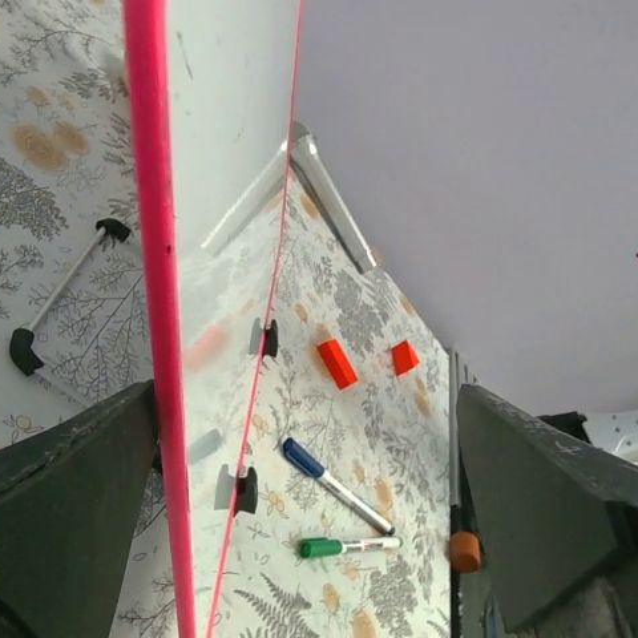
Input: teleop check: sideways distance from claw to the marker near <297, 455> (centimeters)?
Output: left: 1.1 cm
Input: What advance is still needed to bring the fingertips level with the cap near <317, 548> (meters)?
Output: 0.058 m
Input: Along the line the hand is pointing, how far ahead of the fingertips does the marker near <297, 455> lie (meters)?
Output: 0.128 m
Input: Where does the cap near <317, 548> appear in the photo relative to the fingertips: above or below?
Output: below
